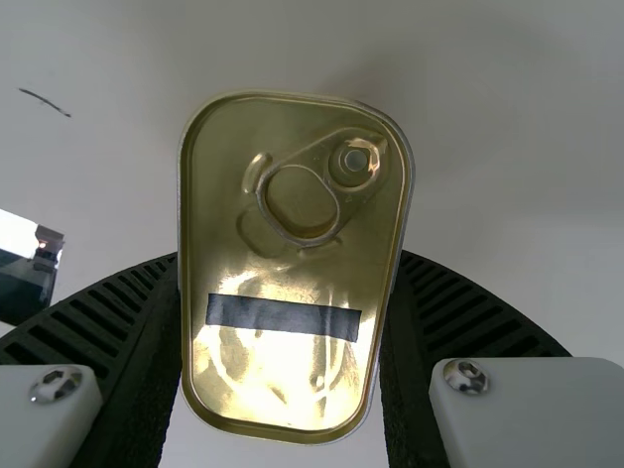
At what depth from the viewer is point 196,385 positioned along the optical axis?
101 millimetres

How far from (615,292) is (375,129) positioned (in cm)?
16.7

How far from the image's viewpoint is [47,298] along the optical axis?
191 mm

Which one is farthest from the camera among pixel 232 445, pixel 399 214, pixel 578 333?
pixel 232 445

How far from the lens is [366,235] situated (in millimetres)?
92

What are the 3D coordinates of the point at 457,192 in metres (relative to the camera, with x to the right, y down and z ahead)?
(0.064, -0.018, 0.171)

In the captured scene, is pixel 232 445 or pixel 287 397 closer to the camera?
pixel 287 397

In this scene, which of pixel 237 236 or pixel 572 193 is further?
pixel 572 193

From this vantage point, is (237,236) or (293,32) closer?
(237,236)

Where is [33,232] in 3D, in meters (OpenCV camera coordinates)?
(-0.131, -0.001, 0.182)

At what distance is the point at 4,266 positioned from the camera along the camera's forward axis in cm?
18.7

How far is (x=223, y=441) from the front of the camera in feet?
0.696

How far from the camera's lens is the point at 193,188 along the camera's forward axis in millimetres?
92

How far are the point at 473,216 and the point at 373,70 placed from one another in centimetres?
7.7

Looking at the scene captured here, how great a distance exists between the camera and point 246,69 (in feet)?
0.525

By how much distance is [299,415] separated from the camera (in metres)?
0.101

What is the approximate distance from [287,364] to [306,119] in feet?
0.197

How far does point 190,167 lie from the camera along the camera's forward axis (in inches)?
3.56

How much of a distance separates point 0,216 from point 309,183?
0.559 ft

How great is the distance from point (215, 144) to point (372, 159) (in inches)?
1.41

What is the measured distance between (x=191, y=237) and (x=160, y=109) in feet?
0.316

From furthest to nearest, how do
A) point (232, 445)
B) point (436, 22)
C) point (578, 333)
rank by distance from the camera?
point (232, 445), point (578, 333), point (436, 22)

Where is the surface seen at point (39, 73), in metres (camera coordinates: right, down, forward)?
(-0.115, -0.068, 0.163)
